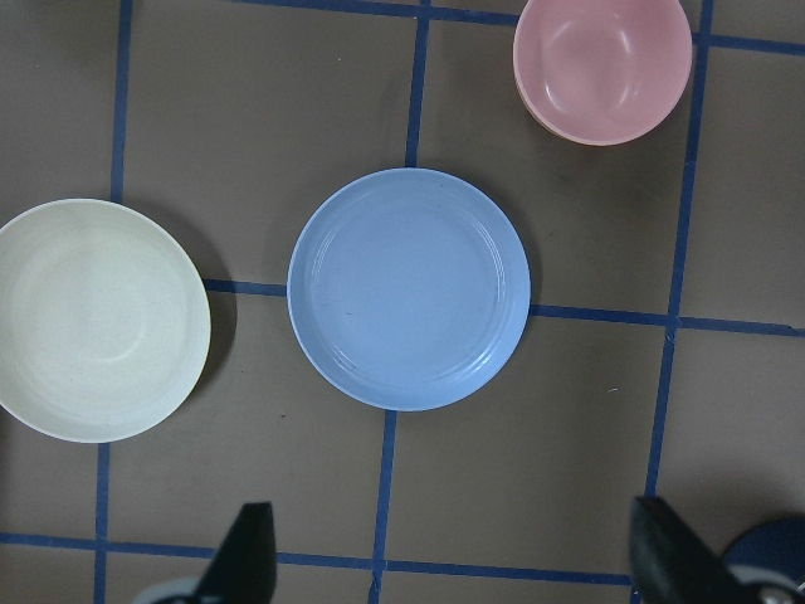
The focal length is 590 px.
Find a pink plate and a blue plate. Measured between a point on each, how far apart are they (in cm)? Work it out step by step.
Pink plate: at (601, 66), depth ≈ 48.4 cm
Blue plate: at (409, 283), depth ≈ 50.2 cm
Offset in the image plane ≈ 24.0 cm
Depth offset = 50.2 - 48.4 = 1.8 cm
Total distance = √(offset in the image plane² + depth offset²) = √(24.0² + 1.8²) = 24.1 cm
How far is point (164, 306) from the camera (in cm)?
49.6
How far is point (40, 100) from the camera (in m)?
0.486
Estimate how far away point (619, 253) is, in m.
0.509
